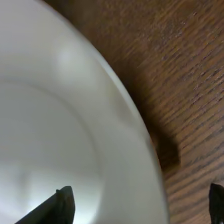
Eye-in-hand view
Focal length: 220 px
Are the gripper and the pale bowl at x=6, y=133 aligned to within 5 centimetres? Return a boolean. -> false
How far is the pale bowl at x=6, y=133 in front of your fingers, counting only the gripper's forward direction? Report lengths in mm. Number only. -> 45
